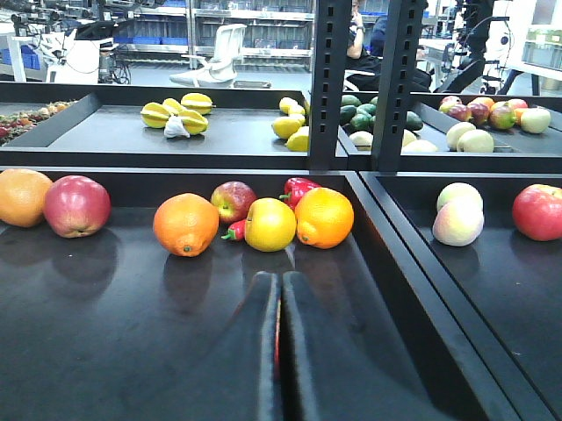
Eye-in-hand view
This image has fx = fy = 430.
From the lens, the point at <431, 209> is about 85.4 cm away.
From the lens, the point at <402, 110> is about 81.7 cm away.
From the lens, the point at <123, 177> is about 78.8 cm away.
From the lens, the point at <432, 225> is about 78.2 cm away.
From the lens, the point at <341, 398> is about 6.3 cm away.
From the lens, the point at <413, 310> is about 47.3 cm away.
